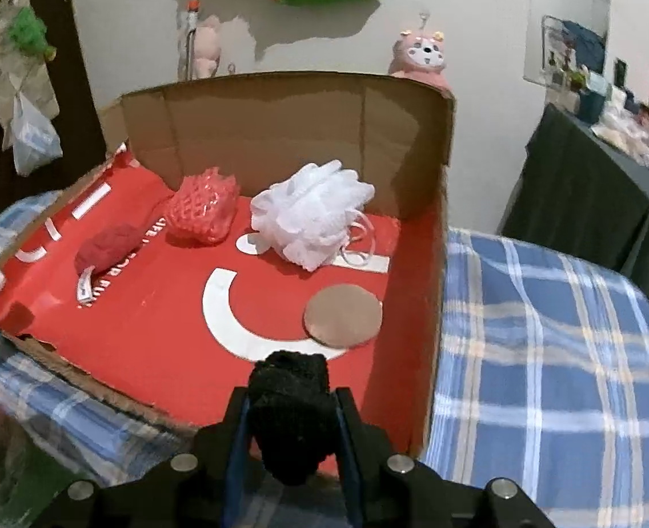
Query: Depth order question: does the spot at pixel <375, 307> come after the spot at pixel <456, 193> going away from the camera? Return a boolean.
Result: false
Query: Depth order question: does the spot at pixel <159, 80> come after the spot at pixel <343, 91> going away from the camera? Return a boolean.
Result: true
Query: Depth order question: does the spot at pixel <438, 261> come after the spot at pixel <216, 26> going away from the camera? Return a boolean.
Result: false
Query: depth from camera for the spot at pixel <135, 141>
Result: roughly 0.361 meters
